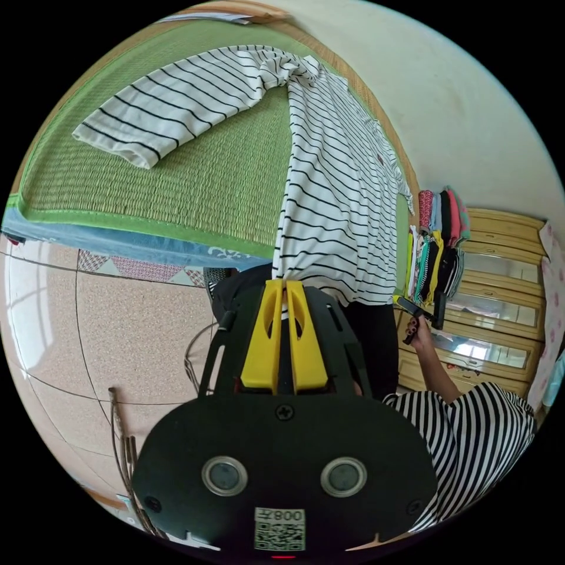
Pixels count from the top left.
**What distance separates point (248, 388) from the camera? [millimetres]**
60 mm

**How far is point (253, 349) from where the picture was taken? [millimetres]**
74 mm

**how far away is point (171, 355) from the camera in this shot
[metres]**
0.718 m

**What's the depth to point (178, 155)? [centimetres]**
13.2 cm

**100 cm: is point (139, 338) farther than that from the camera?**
No

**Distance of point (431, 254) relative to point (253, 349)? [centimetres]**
116.3 cm

